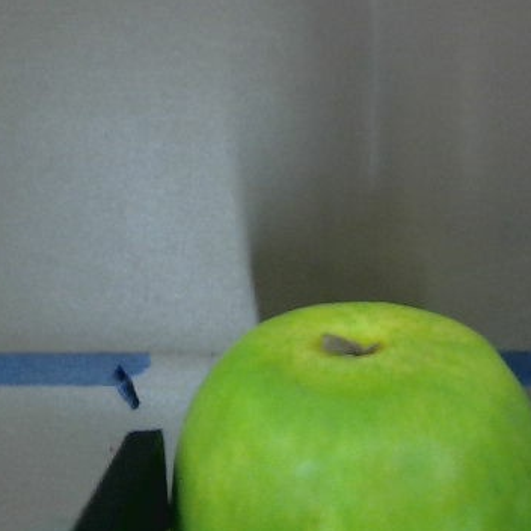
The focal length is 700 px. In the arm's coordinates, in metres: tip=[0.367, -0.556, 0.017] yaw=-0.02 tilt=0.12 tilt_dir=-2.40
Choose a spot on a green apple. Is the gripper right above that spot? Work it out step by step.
Green apple: pixel (355, 427)
Going straight down, the gripper lands at: (375, 396)
Error right in the picture ≈ -0.002 m
Error up in the picture ≈ 0.024 m, ignoring height (the point only appears below the landing spot because of the viewpoint)
Picture right, in the arm's axes = (cos(yaw), sin(yaw)) = (cos(-0.02), sin(-0.02)) = (1.000, -0.020)
Picture up, in the arm's axes = (-sin(yaw), cos(yaw)) = (0.020, 1.000)
Move = error right · picture right + error up · picture up = -0.002 · (1.000, -0.020) + 0.024 · (0.020, 1.000) = (-0.002, 0.024) m
Goal = tip + move = (0.367, -0.556) + (-0.002, 0.024) = (0.365, -0.532) m
Distance to move = √((-0.002)² + 0.024²) = 0.024 m
Lined up (within 0.02 m)? 0.024 ≥ 0.02, so no
